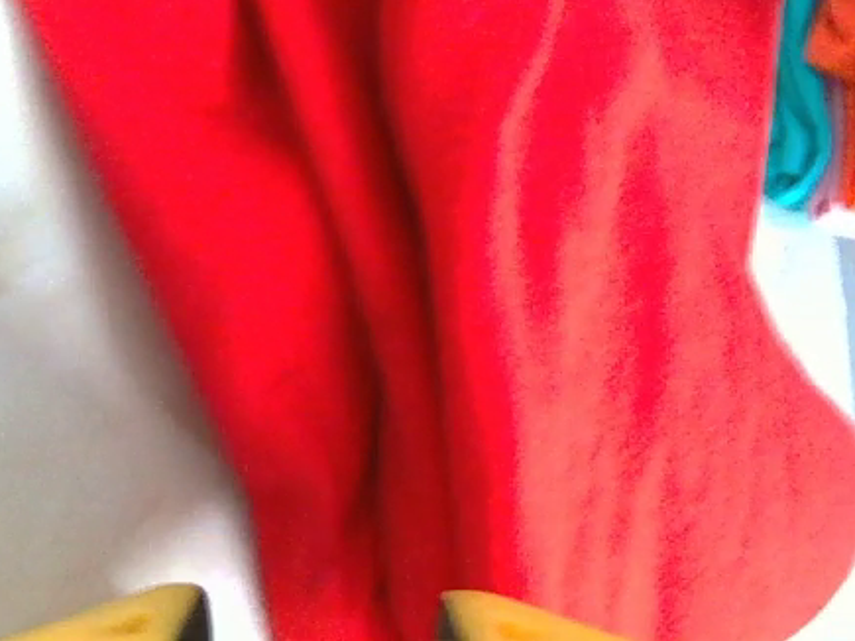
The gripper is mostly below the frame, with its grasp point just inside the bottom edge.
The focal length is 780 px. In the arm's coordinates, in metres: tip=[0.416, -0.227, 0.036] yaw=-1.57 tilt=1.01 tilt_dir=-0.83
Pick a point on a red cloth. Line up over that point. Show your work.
Red cloth: pixel (427, 122)
Spot straight below the gripper: (209, 606)
Offset right in the image ≈ 0.012 m
Offset up in the image ≈ 0.066 m
Image right, in the arm's axes = (cos(yaw), sin(yaw)) = (cos(-1.57), sin(-1.57)) = (0.001, -1.000)
Image up, in the arm's axes = (-sin(yaw), cos(yaw)) = (1.000, 0.001)
Move = offset right × image right + offset up × image up = 0.012 × (0.001, -1.000) + 0.066 × (1.000, 0.001) = (0.066, -0.012) m
Target = tip + move = (0.416, -0.227) + (0.066, -0.012) = (0.482, -0.239) m
Length of the move = √(0.066² + (-0.012)²) = 0.067 m
Lined up before moving (within 0.02 m)? 0.067 ≥ 0.02, so no
